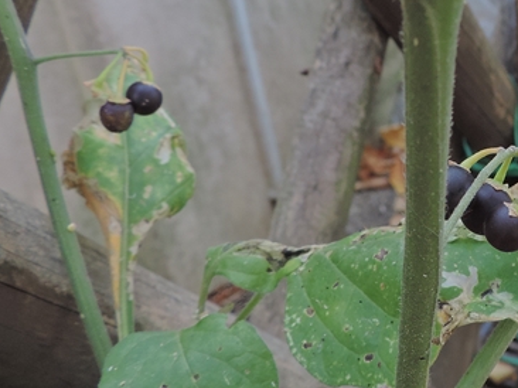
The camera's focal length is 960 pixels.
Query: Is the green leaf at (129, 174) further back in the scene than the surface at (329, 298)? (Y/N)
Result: Y
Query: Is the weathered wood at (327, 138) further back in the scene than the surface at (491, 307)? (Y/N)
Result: Y
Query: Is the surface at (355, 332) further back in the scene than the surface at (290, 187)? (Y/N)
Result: N
